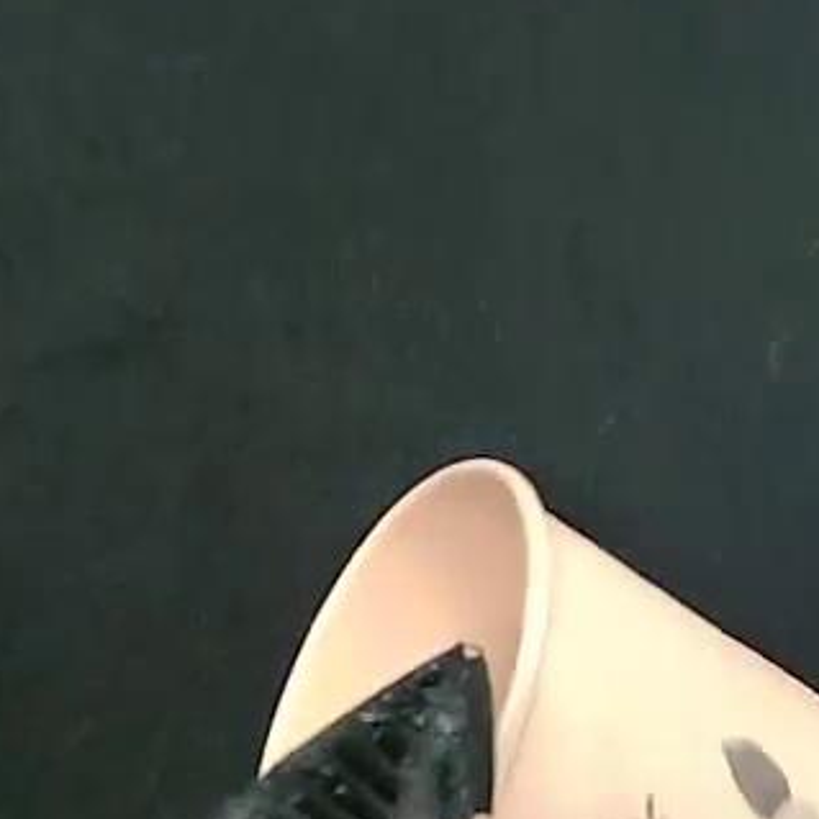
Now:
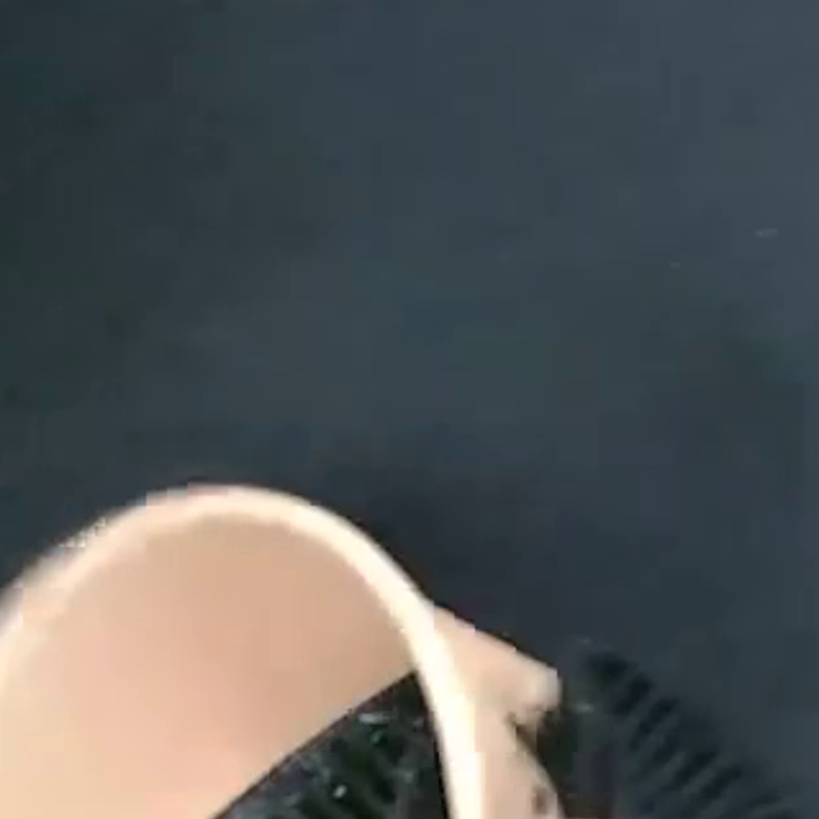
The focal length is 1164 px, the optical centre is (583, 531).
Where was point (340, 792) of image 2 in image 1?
on the gripper
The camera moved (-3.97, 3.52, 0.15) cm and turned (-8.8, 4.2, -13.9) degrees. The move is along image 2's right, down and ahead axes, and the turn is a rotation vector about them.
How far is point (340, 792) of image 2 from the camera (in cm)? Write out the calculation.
Same point in image 1: it moves with the camera, so can't triangulate
Depth ≈ 10.8 cm
